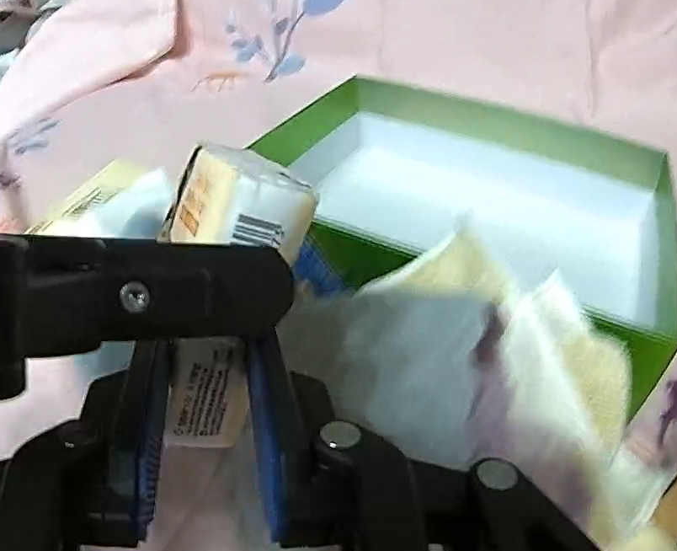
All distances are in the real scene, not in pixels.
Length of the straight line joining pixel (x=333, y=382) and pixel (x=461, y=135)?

Around 11.3 in

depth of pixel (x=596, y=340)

Around 7.5 in

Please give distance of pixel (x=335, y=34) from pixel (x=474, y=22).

Around 6.5 in

